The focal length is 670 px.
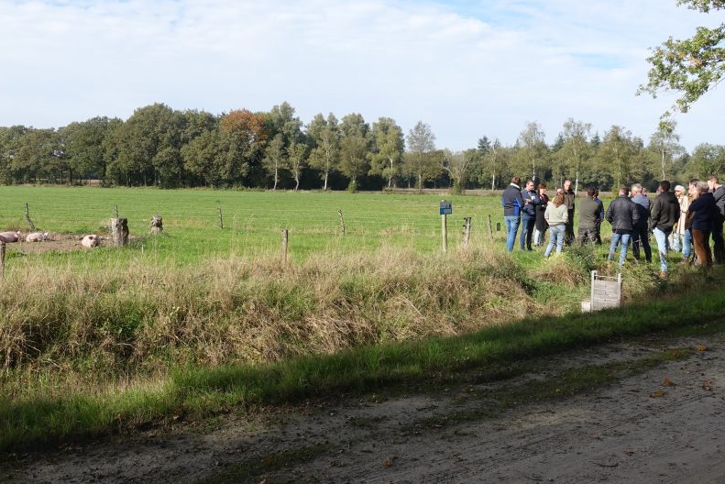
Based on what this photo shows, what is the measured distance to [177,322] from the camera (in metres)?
9.17

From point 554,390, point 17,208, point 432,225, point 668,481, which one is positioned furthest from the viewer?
point 17,208

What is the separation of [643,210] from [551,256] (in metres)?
2.51

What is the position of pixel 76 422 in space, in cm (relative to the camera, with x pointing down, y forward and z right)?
(137, 511, -218)

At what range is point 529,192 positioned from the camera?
59.3ft

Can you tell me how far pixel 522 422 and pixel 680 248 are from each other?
628 inches

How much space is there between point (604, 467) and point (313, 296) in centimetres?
634

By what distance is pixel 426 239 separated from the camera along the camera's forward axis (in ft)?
77.3

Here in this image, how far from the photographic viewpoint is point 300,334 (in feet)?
31.5

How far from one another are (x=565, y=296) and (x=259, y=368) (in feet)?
25.5

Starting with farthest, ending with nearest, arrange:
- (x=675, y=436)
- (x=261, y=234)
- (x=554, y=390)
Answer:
(x=261, y=234) → (x=554, y=390) → (x=675, y=436)

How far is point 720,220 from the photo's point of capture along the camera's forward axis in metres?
15.0

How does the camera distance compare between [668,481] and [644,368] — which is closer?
[668,481]

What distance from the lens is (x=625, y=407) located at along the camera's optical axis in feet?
18.5

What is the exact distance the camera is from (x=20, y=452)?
473cm

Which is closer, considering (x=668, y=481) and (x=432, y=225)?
(x=668, y=481)

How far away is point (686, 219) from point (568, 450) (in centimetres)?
1366

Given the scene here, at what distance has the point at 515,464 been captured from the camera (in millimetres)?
4458

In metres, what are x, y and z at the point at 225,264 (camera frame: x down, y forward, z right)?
(0.36, 10.97, -2.24)

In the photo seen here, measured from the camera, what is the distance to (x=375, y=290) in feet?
36.2

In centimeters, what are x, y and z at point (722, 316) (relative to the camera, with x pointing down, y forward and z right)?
(103, 963, 500)

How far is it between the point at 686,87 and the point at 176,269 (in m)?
14.4
